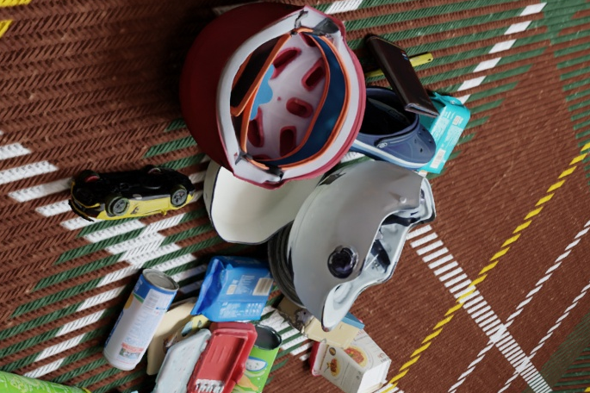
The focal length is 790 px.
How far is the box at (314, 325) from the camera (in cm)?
137.0
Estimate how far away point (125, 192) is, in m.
0.906
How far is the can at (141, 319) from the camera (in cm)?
106.9
